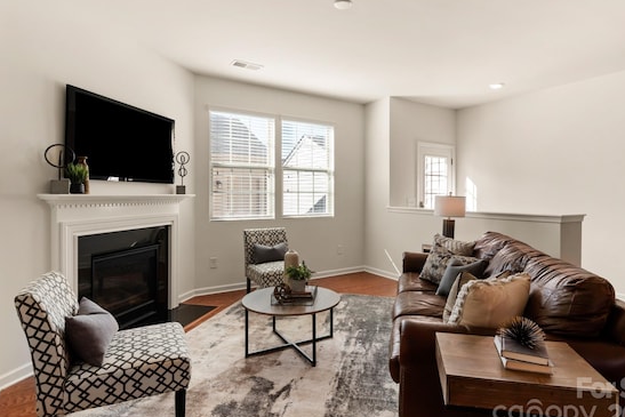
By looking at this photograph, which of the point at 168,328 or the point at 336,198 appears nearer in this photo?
the point at 168,328

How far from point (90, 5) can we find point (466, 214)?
160 inches

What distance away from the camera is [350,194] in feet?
18.7

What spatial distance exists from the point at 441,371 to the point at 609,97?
455 cm

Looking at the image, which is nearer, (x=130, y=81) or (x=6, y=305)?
(x=6, y=305)

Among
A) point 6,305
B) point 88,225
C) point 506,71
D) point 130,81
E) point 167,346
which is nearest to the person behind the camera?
point 167,346

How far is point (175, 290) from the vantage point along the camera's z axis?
398cm

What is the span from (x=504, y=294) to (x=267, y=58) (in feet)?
10.9

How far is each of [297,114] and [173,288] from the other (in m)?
2.84

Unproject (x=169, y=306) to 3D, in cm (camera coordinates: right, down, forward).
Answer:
(-150, 104, 389)

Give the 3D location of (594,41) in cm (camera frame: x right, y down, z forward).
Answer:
(269, -159, 324)

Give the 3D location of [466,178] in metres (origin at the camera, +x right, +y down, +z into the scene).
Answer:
(2.64, -0.51, 5.97)

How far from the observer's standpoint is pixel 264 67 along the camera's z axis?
164 inches

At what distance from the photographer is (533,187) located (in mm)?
4984

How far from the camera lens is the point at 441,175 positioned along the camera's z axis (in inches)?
235

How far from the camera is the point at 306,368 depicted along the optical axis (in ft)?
8.42

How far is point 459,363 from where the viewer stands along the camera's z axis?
131 centimetres

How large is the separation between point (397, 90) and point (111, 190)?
3771 mm

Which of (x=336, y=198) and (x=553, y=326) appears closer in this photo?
(x=553, y=326)

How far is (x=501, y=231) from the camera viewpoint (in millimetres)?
3635

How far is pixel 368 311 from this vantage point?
379 centimetres

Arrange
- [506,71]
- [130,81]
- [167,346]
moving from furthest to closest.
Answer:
[506,71] → [130,81] → [167,346]

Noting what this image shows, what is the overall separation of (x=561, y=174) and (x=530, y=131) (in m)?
0.75
